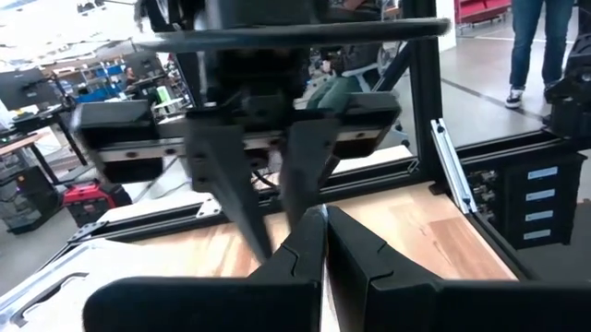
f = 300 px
- Which is closer to where the photo was taken from, the spot at (355,160) or the spot at (141,204)? Answer in a sentence.
- The nearer to the camera, of the spot at (355,160) and the spot at (141,204), is the spot at (355,160).
- How far is the spot at (373,156) away from the spot at (571,260)? Use centimetres. Answer in a sentence.
- Going straight from the spot at (373,156) to the spot at (571,260) covers 42.8 cm.
- Am I right that the spot at (373,156) is closer to the camera than the spot at (245,161), or not?
- No.
- What's the depth to the spot at (138,191)? Use centimetres. Answer in a sentence.
- The spot at (138,191) appears at a camera distance of 288.5 cm.
- So how far away from us is the spot at (541,299) in this picture? Use centimetres. Answer in a sentence.
- The distance from the camera to the spot at (541,299) is 3.4 cm.
